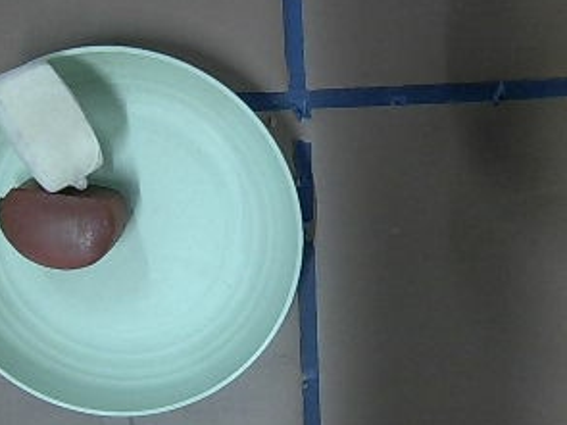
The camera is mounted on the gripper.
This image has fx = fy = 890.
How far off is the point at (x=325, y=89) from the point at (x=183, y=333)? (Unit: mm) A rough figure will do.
Approximately 156 millimeters
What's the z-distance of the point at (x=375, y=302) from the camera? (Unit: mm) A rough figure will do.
Approximately 499 millimeters
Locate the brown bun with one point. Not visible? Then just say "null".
(x=64, y=225)
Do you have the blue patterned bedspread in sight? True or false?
False
